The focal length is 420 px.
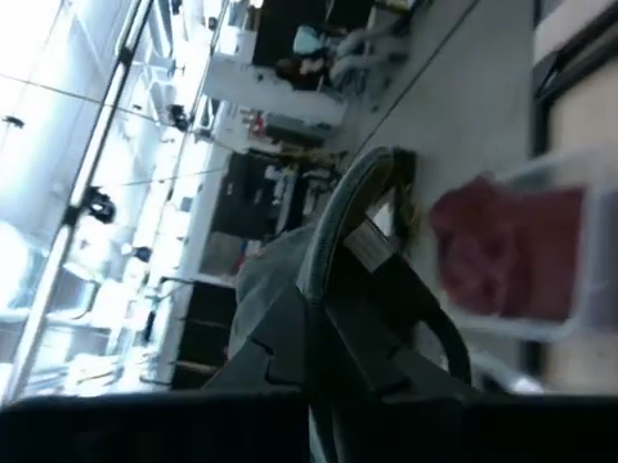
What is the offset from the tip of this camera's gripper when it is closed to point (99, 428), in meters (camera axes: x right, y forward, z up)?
(-0.020, -0.076, 0.003)

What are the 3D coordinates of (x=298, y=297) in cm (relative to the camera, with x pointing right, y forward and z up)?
(-0.3, 9.9, -1.6)

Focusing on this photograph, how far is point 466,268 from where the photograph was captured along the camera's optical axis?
54.1 centimetres

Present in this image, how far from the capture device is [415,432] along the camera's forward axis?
50 millimetres

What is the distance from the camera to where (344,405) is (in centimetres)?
7.7

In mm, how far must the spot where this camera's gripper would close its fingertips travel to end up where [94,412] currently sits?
79

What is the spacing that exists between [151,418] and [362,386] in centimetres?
4.0

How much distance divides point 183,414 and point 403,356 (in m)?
0.045

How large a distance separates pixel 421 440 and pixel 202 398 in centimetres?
2.7

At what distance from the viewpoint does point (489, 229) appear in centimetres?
52.4

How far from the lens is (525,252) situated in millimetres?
490

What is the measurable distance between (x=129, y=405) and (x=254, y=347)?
0.038 m

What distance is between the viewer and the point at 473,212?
0.545 metres

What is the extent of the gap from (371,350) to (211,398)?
4.2 centimetres

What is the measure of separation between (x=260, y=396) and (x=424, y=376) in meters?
0.037

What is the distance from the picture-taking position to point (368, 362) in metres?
0.068

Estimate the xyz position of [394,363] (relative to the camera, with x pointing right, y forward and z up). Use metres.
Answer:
(0.014, 0.068, -0.021)

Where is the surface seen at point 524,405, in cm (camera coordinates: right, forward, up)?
(1.8, 3.7, -1.5)

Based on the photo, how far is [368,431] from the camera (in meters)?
0.065

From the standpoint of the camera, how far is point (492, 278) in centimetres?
50.7
